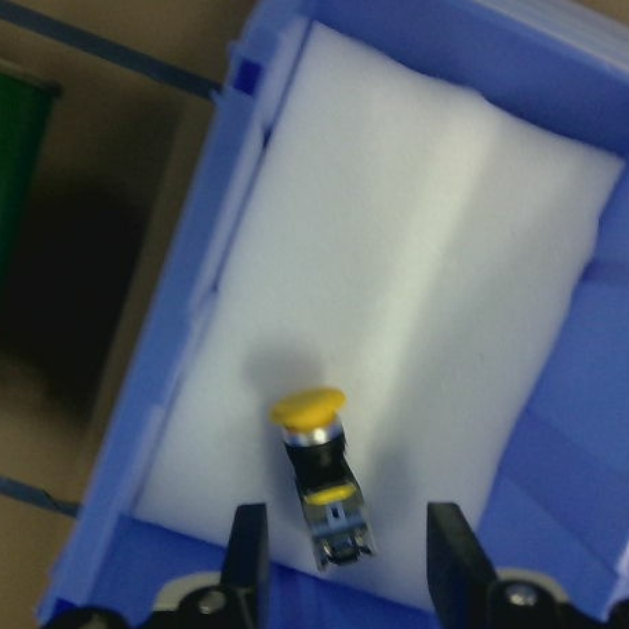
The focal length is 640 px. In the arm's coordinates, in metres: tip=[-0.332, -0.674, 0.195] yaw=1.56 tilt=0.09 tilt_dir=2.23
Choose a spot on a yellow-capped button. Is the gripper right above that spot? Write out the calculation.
Yellow-capped button: at (306, 411)
Spot straight below the gripper: (303, 415)
Gap right in the picture ≈ 0.002 m
Gap up in the picture ≈ 0.002 m
Picture right, in the arm's axes = (cos(yaw), sin(yaw)) = (cos(1.56), sin(1.56)) = (0.011, 1.000)
Picture up, in the arm's axes = (-sin(yaw), cos(yaw)) = (-1.000, 0.011)
Move = gap right × picture right + gap up × picture up = 0.002 × (0.011, 1.000) + 0.002 × (-1.000, 0.011) = (-0.002, 0.002) m
Target = tip + move = (-0.332, -0.674) + (-0.002, 0.002) = (-0.334, -0.672) m
Length of the move = √((-0.002)² + 0.002²) = 0.003 m
Lined up (within 0.02 m)? 0.003 < 0.02, so yes
